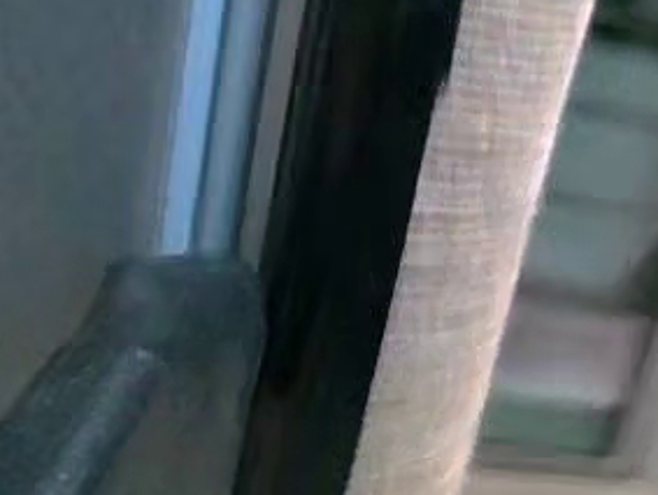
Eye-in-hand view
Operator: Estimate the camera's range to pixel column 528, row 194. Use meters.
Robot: Approx. 0.104 meters
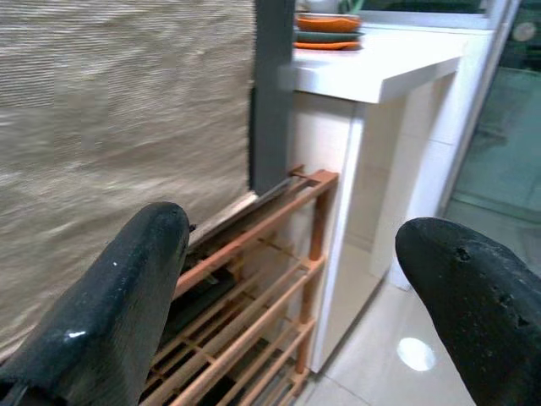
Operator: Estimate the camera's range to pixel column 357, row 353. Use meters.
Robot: Approx. 0.905 meters
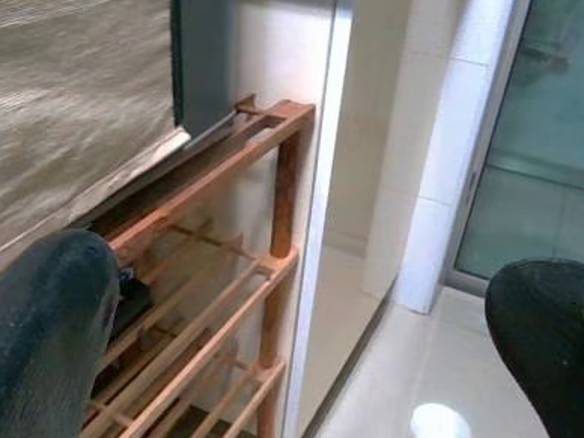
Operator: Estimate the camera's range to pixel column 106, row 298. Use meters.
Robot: Approx. 0.090 meters
